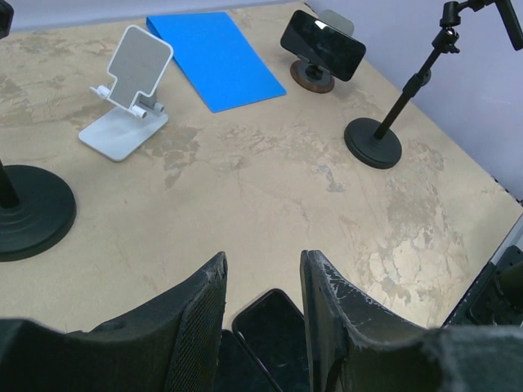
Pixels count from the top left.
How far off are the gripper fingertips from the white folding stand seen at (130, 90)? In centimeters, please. 37.0 cm.
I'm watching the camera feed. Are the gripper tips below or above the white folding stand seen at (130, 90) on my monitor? Below.
